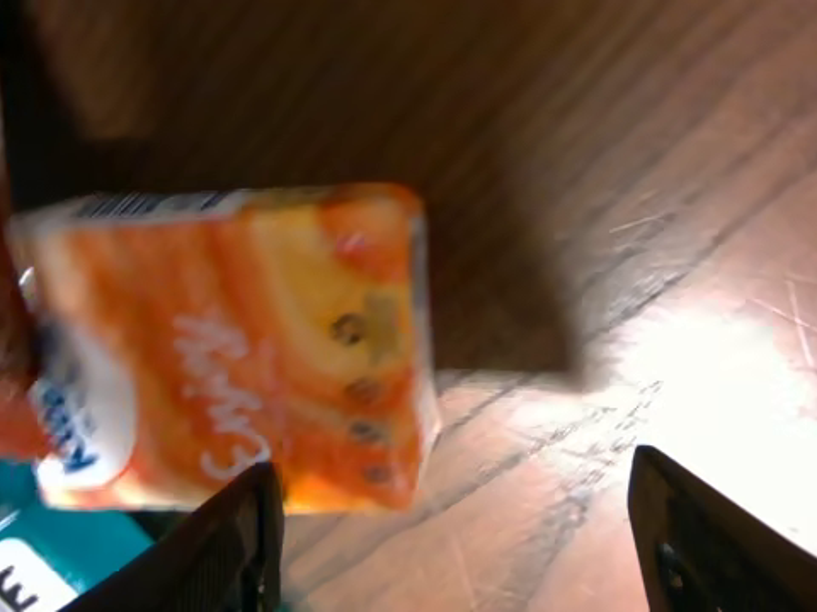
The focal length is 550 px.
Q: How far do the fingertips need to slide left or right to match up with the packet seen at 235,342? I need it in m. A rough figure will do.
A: left by 0.03 m
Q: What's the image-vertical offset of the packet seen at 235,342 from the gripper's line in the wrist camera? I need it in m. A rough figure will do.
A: up by 0.03 m
